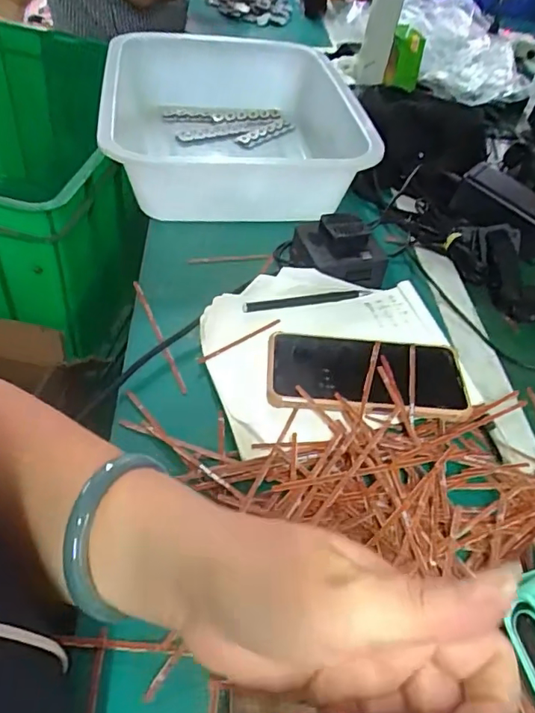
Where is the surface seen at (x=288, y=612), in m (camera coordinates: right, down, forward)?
(0.007, 0.084, 0.177)

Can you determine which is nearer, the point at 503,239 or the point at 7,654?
the point at 7,654

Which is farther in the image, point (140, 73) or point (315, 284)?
point (140, 73)

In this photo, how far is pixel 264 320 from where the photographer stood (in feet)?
1.61

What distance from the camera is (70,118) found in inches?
49.85

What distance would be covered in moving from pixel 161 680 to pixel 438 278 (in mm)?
452

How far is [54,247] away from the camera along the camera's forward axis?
27.45 inches

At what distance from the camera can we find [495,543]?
0.36 meters

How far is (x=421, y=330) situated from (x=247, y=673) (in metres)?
0.37

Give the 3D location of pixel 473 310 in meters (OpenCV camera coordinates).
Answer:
(0.209, -0.047, 0.545)

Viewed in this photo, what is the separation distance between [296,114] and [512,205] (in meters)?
0.42

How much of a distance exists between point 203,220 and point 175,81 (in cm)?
37.6

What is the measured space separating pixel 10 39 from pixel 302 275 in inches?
40.44

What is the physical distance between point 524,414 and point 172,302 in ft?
1.11

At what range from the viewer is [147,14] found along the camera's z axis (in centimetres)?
114.9

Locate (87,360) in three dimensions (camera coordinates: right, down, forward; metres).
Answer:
(-0.251, 0.006, 0.746)

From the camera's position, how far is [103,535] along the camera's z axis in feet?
0.72

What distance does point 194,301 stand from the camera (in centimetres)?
52.9

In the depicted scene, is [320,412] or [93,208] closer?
[320,412]

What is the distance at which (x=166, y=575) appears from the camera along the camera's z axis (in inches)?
8.09

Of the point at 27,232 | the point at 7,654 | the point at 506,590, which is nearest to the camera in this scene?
the point at 506,590

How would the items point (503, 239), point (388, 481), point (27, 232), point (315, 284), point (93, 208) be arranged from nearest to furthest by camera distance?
point (388, 481) < point (315, 284) < point (503, 239) < point (27, 232) < point (93, 208)

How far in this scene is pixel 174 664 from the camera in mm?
292
